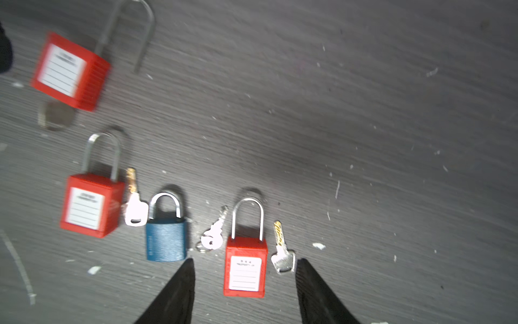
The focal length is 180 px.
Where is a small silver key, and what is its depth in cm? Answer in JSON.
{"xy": [283, 259], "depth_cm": 18.4}
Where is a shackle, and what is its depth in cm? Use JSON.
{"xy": [247, 198], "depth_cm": 17.8}
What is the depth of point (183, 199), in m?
0.179
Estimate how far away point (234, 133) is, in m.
0.174
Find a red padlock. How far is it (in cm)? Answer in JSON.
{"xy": [247, 250], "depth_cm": 16.3}
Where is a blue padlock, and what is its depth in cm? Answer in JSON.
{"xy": [166, 249], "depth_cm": 16.8}
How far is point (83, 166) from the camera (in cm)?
17.1
